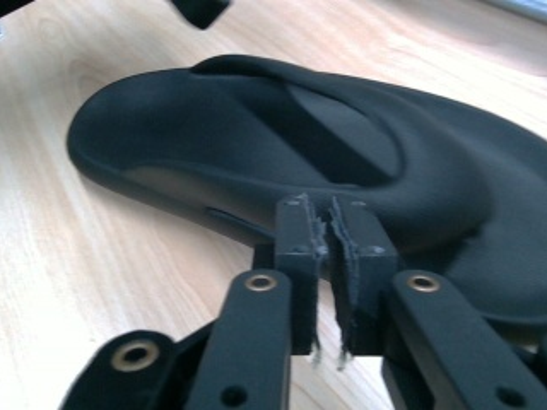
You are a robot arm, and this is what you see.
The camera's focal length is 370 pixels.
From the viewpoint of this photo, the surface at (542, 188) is 16 cm away.
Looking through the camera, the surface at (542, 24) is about 23 cm away.
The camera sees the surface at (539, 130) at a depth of 19 cm.
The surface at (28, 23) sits 37 cm from the camera.
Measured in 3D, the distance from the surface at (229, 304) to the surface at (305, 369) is 10 cm.
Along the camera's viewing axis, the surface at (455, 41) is 23 cm out.
